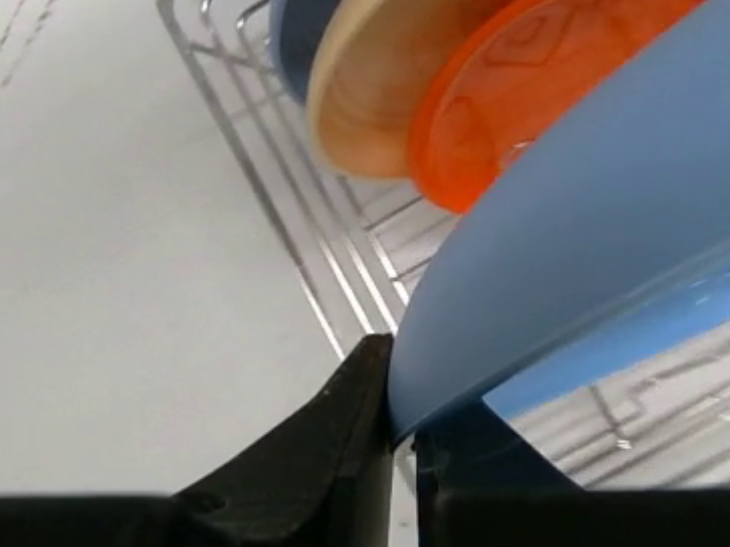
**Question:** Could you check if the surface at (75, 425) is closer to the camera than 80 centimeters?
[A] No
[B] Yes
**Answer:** [B] Yes

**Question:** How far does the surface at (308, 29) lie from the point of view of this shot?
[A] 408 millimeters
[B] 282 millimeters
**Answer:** [B] 282 millimeters

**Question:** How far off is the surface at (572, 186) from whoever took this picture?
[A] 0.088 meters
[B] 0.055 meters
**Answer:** [A] 0.088 meters

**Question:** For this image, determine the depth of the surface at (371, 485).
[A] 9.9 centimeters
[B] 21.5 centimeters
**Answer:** [A] 9.9 centimeters

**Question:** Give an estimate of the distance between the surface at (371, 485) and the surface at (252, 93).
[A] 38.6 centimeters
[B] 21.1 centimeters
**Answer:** [A] 38.6 centimeters

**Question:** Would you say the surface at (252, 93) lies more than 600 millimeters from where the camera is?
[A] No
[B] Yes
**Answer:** [A] No

